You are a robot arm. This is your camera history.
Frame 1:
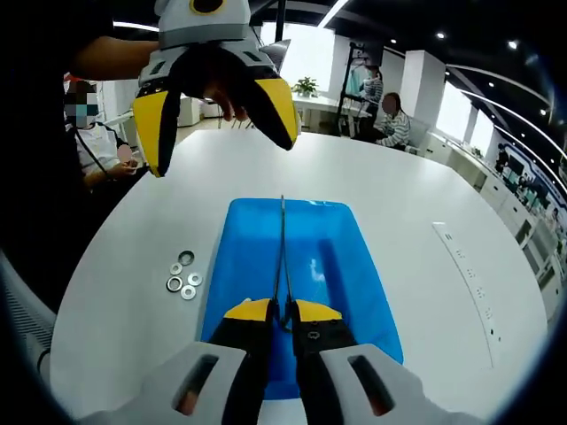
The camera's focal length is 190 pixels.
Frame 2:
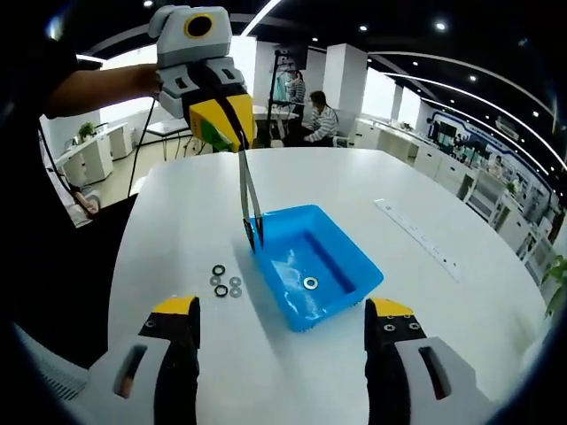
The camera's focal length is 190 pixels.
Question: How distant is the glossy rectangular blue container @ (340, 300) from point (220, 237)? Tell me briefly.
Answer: ~8.4 inches

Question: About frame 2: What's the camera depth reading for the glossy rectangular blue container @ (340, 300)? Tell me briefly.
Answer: Approximately 6.7 inches.

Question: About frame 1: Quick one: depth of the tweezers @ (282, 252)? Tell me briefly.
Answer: Close to 7.7 inches.

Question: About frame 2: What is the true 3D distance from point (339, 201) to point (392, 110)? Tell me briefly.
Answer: Roughly 229.6 inches.

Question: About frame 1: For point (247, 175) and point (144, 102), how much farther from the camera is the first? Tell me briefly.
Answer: 10.4 inches farther.

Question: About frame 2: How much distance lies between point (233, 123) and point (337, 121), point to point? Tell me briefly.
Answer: Close to 86.1 inches.

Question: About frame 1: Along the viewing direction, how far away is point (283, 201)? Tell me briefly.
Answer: Around 7.3 inches.

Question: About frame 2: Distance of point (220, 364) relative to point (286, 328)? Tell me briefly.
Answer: Around 3.5 inches.

